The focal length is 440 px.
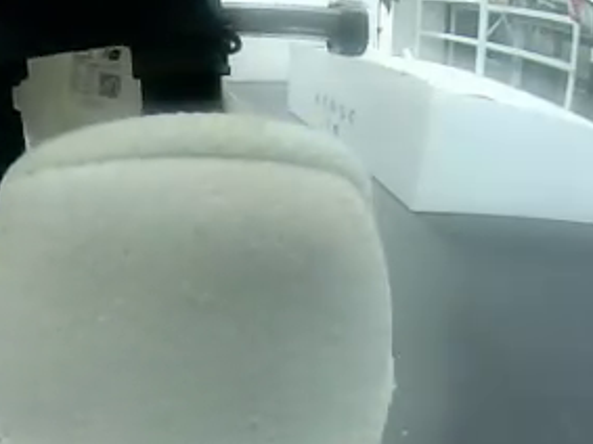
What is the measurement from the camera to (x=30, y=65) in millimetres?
94

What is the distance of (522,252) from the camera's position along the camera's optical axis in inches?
12.28

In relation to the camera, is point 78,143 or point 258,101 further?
point 258,101

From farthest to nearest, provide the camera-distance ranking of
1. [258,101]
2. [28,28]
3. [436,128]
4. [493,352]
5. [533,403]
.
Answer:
[258,101] → [436,128] → [493,352] → [533,403] → [28,28]

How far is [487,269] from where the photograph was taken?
0.278m

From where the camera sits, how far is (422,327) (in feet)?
0.698

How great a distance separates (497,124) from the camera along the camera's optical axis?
0.326m

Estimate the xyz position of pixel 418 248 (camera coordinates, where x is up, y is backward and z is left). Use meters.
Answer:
(-0.015, -0.289, -0.082)

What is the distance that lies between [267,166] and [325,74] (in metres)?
0.474

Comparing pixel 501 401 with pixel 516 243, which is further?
pixel 516 243

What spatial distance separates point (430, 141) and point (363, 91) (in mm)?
113

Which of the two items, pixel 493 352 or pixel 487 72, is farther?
pixel 487 72

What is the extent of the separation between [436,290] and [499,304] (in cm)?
4.2

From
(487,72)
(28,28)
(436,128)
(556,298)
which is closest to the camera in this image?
(28,28)

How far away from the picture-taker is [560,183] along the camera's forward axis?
0.373m

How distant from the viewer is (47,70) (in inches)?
3.81

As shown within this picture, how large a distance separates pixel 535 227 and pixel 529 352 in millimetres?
198

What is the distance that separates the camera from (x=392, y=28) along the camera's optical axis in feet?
14.574

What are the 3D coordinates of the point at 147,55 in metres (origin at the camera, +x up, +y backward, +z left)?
(0.041, -0.097, 0.033)

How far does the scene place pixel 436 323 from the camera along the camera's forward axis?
217mm

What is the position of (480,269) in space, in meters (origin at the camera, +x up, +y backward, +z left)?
(-0.025, -0.277, -0.124)

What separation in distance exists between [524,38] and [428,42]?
1.340m

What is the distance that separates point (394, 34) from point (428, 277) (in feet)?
15.849
